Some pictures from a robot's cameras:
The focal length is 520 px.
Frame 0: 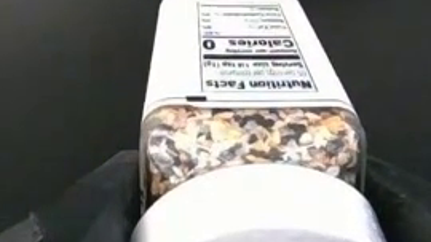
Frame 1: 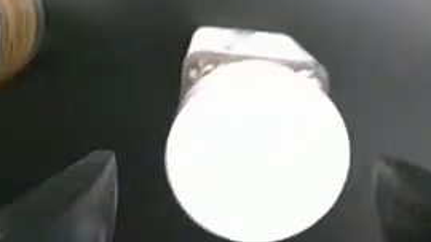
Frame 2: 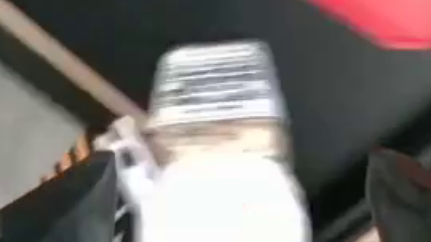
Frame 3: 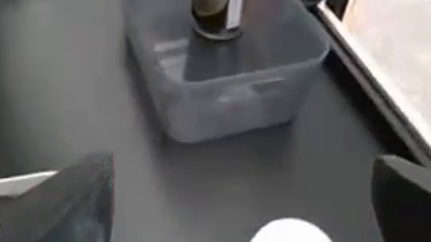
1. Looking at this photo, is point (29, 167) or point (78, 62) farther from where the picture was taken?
point (78, 62)
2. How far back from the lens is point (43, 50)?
20.3 inches
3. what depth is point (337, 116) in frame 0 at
3.4 inches
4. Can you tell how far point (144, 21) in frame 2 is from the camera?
9.1 inches
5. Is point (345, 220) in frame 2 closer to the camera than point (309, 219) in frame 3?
yes
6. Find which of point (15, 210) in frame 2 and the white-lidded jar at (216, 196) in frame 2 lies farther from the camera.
the white-lidded jar at (216, 196) in frame 2
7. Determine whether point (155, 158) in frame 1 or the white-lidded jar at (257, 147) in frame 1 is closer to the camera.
the white-lidded jar at (257, 147) in frame 1
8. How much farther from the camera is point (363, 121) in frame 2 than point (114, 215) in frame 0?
6.8 inches
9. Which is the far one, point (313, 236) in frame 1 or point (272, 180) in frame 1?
point (313, 236) in frame 1
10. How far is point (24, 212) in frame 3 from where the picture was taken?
3.0 inches
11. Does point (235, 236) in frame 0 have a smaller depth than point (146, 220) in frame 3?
yes
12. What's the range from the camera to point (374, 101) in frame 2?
9.9 inches
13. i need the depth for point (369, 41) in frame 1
8.8 inches
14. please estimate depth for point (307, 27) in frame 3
17.8 inches
